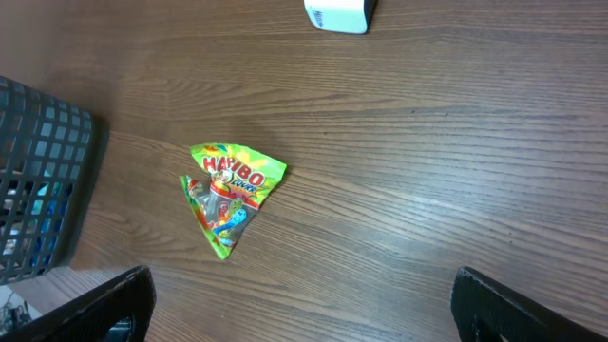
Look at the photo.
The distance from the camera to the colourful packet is 430 millimeters.
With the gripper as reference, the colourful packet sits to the left.
